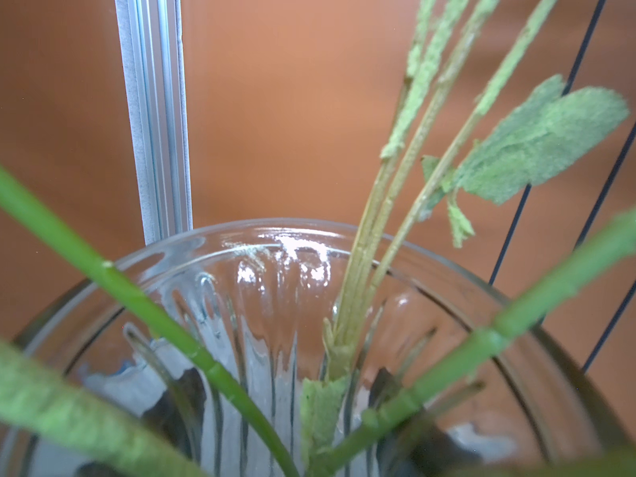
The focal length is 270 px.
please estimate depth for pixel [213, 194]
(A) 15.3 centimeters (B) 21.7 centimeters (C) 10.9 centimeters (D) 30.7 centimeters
(D) 30.7 centimeters
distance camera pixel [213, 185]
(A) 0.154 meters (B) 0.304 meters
(B) 0.304 meters
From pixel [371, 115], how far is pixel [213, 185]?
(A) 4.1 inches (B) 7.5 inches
(B) 7.5 inches
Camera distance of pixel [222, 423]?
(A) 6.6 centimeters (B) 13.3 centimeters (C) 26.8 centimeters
(A) 6.6 centimeters
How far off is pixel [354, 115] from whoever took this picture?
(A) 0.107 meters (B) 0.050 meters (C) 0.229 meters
(C) 0.229 meters
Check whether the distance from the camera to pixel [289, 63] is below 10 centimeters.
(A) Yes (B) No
(B) No
